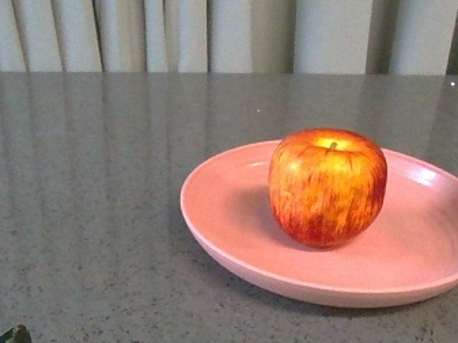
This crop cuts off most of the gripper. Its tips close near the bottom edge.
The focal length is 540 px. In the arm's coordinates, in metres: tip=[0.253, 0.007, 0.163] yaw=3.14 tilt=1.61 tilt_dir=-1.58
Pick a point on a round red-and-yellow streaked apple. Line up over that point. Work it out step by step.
Round red-and-yellow streaked apple: at (329, 171)
Where the gripper would land: below the picture
Gap right in the picture ≈ 0.062 m
Gap up in the picture ≈ 0.192 m
Picture right, in the arm's axes = (cos(yaw), sin(yaw)) = (cos(3.14), sin(3.14)) = (-1.000, 0.002)
Picture up, in the arm's axes = (-sin(yaw), cos(yaw)) = (-0.002, -1.000)
Move = gap right × picture right + gap up × picture up = 0.062 × (-1.000, 0.002) + 0.192 × (-0.002, -1.000) = (-0.062, -0.192) m
New position = tip + move = (0.253, 0.007) + (-0.062, -0.192) = (0.191, -0.185) m
Length of the move = √((-0.062)² + (-0.192)²) = 0.202 m
Already lined up (within 0.02 m)? 0.202 ≥ 0.02, so no
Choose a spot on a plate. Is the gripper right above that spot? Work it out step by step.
Plate: at (435, 232)
Where the gripper would land: below the picture
Gap right in the picture ≈ 0.143 m
Gap up in the picture ≈ 0.221 m
Picture right, in the arm's axes = (cos(yaw), sin(yaw)) = (cos(3.14), sin(3.14)) = (-1.000, 0.002)
Picture up, in the arm's axes = (-sin(yaw), cos(yaw)) = (-0.002, -1.000)
Move = gap right × picture right + gap up × picture up = 0.143 × (-1.000, 0.002) + 0.221 × (-0.002, -1.000) = (-0.143, -0.221) m
New position = tip + move = (0.253, 0.007) + (-0.143, -0.221) = (0.110, -0.214) m
Length of the move = √((-0.143)² + (-0.221)²) = 0.263 m
Lined up (within 0.02 m)? 0.263 ≥ 0.02, so no
